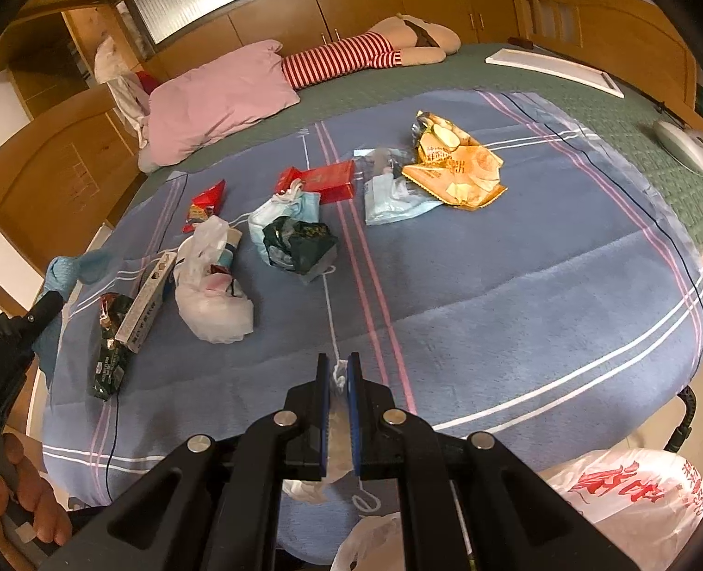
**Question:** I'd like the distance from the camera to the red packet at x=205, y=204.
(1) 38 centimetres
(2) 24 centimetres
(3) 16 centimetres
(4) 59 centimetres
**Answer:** (1) 38 centimetres

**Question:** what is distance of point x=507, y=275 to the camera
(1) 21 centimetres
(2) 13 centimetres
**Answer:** (1) 21 centimetres

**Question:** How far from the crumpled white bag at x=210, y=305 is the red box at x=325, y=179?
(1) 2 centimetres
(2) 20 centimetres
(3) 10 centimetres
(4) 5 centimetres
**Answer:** (2) 20 centimetres

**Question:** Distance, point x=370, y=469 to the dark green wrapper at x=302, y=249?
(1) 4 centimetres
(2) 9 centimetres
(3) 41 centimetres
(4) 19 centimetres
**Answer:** (4) 19 centimetres

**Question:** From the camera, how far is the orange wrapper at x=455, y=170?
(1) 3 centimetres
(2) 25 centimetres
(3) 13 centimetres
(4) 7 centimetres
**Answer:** (2) 25 centimetres

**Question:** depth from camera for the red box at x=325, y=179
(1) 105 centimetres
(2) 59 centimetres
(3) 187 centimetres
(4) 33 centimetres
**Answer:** (4) 33 centimetres

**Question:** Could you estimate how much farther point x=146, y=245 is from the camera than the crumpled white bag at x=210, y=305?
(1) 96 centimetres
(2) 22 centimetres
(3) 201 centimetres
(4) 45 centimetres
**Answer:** (2) 22 centimetres

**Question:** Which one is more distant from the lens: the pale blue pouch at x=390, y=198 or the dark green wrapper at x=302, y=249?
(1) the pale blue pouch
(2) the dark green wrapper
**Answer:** (1) the pale blue pouch

